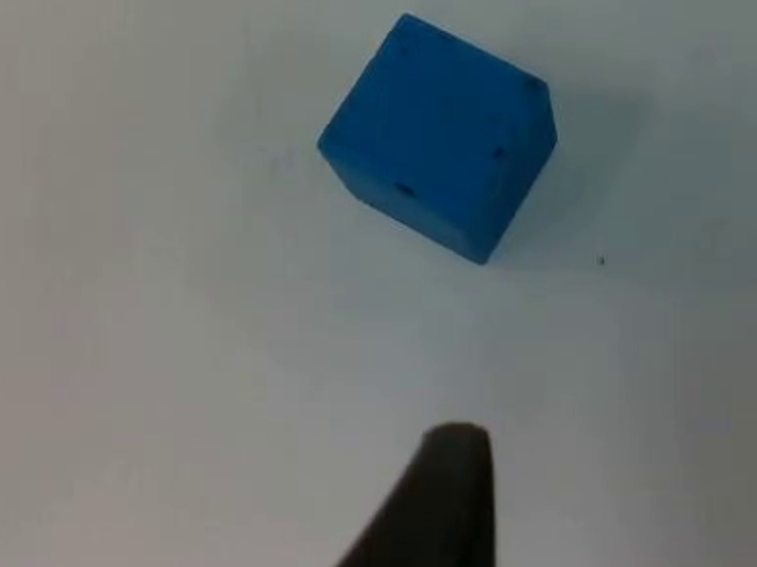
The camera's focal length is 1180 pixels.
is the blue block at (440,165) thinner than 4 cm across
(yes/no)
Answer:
No.
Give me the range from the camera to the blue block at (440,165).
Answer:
33.0 cm.
